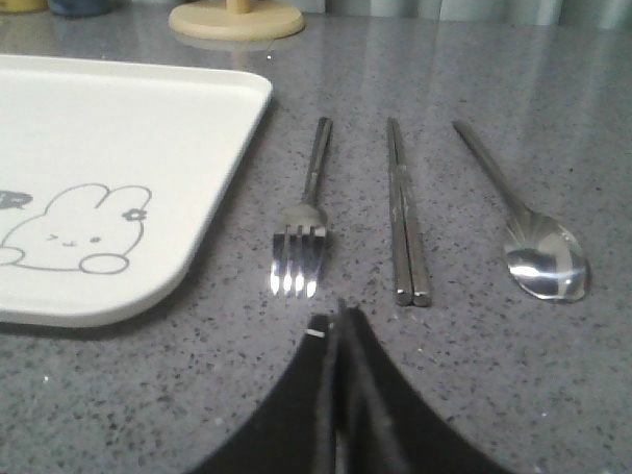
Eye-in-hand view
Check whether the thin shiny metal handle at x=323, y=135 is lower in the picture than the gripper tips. no
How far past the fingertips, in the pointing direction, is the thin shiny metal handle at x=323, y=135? ~0.233 metres
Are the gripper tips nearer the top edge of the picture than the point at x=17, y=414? yes
